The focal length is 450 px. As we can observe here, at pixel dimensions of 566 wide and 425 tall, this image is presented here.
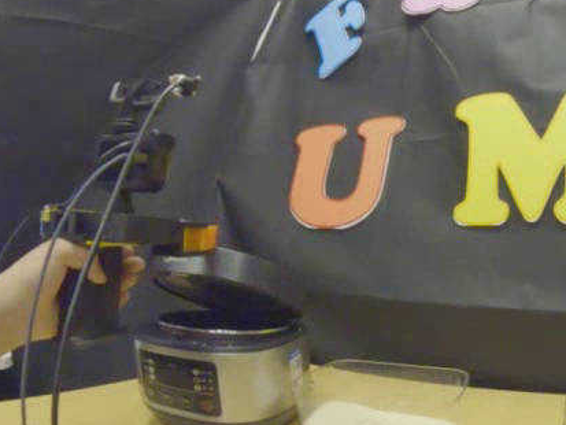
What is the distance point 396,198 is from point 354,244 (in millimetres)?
152

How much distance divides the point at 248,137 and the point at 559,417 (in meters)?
1.134

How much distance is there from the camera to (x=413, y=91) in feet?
3.307

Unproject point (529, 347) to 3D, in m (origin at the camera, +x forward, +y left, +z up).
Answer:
(0.681, -0.432, -0.271)

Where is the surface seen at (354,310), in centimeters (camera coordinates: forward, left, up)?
(96.7, -15.5, -24.3)

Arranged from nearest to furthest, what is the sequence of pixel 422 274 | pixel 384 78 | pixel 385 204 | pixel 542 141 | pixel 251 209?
1. pixel 542 141
2. pixel 422 274
3. pixel 385 204
4. pixel 384 78
5. pixel 251 209

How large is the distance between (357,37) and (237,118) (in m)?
0.445

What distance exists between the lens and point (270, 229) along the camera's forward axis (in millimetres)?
1188

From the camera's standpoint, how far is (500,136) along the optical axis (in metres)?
0.803

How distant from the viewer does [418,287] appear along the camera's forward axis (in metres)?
0.861

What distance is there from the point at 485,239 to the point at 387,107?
0.459 metres

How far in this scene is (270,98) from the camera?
133.1 cm

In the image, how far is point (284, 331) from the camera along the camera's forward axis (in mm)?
614

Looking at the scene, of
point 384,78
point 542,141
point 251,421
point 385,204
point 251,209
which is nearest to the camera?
point 251,421

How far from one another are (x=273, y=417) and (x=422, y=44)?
3.196 feet

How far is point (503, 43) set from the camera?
856 mm

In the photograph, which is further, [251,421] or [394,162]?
[394,162]

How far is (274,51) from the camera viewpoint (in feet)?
4.614

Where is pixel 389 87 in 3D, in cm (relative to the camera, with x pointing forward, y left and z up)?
(106.3, -23.7, 35.5)

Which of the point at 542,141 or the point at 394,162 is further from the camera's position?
the point at 394,162

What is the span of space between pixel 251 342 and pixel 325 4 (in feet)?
4.063

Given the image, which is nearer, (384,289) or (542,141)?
(542,141)

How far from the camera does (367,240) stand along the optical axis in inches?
38.50
